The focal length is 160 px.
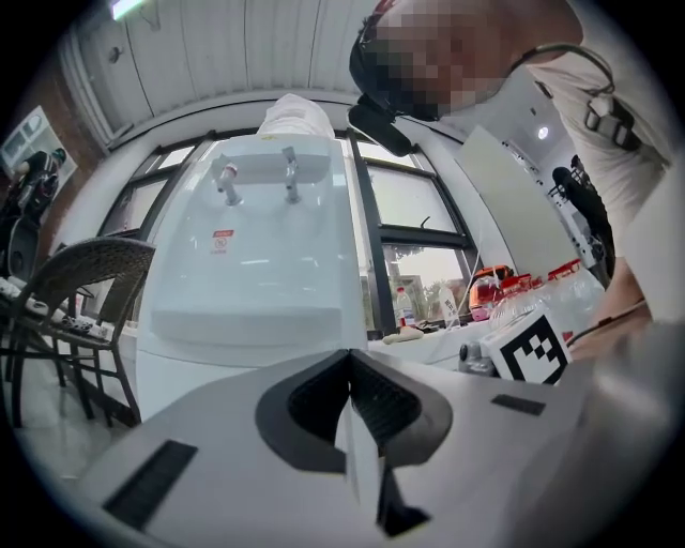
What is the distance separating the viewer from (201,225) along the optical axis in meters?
0.20

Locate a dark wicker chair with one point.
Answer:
(74, 277)

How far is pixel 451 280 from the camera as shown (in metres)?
1.15

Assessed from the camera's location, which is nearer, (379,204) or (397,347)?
(397,347)

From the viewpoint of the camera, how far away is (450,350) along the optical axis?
1.685 ft

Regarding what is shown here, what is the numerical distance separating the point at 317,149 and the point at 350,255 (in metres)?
0.25

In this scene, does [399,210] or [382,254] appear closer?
[382,254]

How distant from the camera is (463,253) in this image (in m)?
1.25

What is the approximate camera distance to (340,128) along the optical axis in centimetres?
155.5

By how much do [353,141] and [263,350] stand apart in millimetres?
1951

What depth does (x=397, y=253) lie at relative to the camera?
1.10 meters

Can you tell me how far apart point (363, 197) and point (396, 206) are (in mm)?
297

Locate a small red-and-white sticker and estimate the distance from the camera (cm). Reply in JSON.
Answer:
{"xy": [222, 243], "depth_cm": 20.3}

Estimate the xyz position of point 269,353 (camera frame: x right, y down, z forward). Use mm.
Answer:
(-77, 79, 141)

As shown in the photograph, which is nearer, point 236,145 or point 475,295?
point 236,145

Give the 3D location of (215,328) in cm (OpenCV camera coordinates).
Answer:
(-12.5, 5.2, 12.4)

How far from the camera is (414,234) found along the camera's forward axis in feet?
3.60

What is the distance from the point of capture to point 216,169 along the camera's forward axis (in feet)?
0.76

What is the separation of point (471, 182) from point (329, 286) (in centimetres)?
168.6
